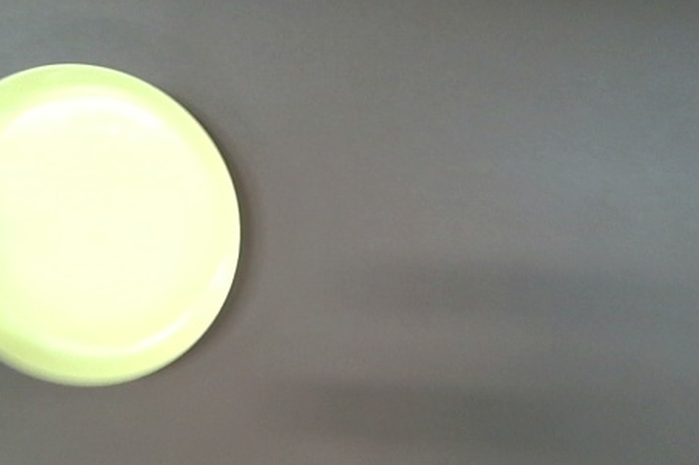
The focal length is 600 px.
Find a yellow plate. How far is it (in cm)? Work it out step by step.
Pixel: (81, 223)
Edges: (79, 65), (79, 383)
Size in pixels = 383 − 65 = 318 px
Physical size ≈ 18.9 cm
Distance = focal length × physical size ÷ size in pixels = 600 × 18.9 ÷ 318 = 35.7 cm
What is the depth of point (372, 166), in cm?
36.2
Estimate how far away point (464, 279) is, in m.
0.38
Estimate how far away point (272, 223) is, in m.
0.37
